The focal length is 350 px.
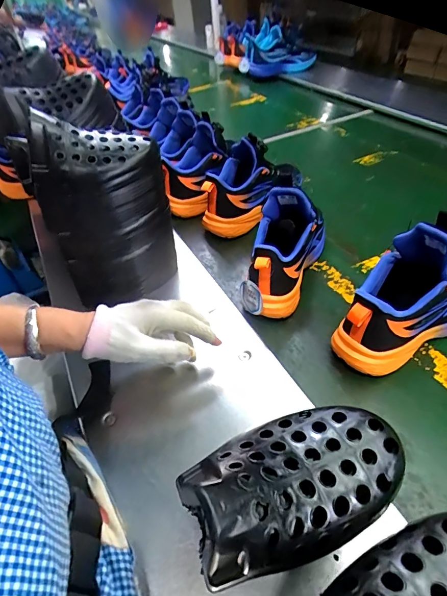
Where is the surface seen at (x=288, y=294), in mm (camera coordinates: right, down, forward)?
(91, -5, 495)

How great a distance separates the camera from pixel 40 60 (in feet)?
1.919

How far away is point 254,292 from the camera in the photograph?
1.562 feet

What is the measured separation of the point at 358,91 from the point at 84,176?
132.3cm

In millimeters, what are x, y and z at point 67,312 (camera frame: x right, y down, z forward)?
(-162, 15, 365)

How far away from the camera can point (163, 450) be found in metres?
0.370

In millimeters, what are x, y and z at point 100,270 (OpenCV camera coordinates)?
(-172, -39, 493)

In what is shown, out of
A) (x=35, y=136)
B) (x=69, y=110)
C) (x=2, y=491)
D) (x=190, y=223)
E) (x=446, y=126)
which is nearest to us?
(x=2, y=491)

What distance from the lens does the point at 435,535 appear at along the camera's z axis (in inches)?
7.48

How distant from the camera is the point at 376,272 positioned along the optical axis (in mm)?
435

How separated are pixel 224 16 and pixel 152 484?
200.0 centimetres

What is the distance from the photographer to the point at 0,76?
1.869ft

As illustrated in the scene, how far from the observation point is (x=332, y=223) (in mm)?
907

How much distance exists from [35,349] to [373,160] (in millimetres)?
869

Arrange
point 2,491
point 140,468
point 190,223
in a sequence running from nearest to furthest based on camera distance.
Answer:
point 2,491 → point 140,468 → point 190,223

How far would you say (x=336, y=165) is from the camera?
0.874 meters

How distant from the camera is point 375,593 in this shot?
17.0cm

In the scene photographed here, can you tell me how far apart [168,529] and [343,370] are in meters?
0.266

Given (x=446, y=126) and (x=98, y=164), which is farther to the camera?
(x=446, y=126)

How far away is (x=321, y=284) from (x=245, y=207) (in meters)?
0.198

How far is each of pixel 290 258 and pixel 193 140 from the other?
1.380 ft

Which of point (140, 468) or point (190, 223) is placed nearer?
point (140, 468)

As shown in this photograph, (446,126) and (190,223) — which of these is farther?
(446,126)
